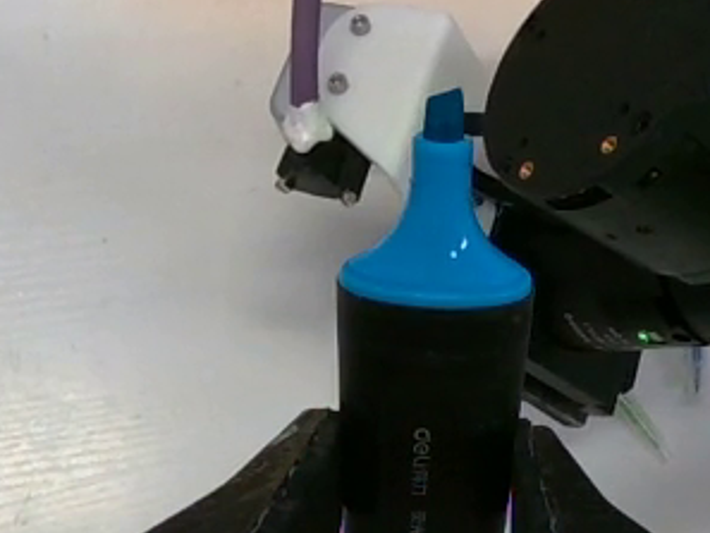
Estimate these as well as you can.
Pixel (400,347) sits 12.7 centimetres from the camera.
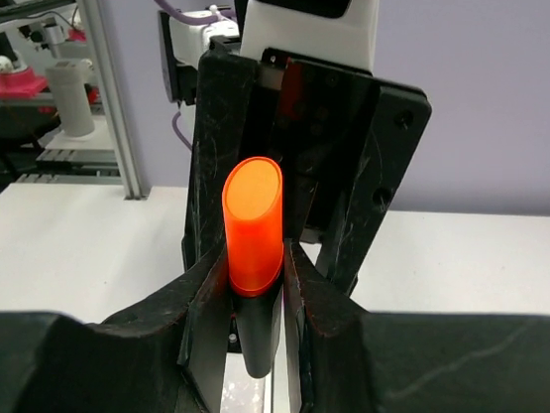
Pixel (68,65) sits 96.3 centimetres from the camera.
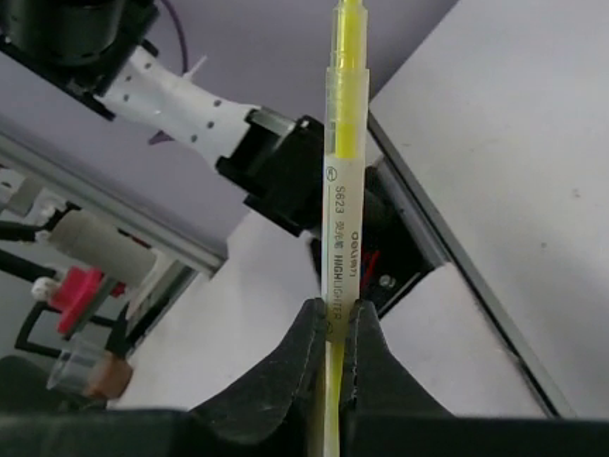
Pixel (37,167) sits 74.1 centimetres from the camera.
